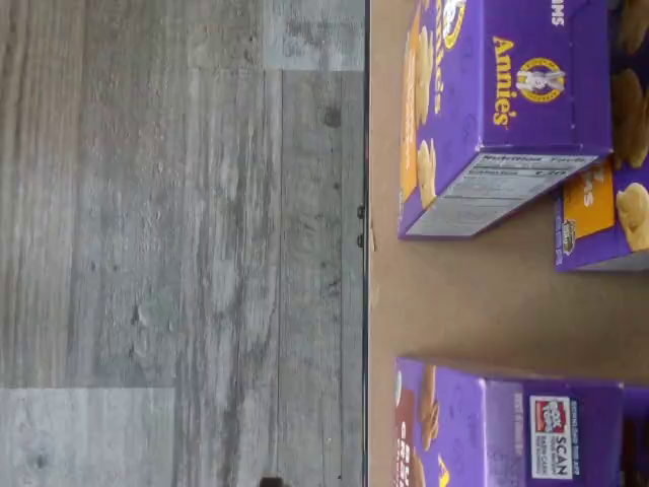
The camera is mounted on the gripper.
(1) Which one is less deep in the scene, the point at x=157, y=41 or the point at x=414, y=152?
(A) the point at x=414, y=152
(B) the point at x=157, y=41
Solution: A
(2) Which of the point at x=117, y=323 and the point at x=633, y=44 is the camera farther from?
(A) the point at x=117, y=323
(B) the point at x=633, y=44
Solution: A
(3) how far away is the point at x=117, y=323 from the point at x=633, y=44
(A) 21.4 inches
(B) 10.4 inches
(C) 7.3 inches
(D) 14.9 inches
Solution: D
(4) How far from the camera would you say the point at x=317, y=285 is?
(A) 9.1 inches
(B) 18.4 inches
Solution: B
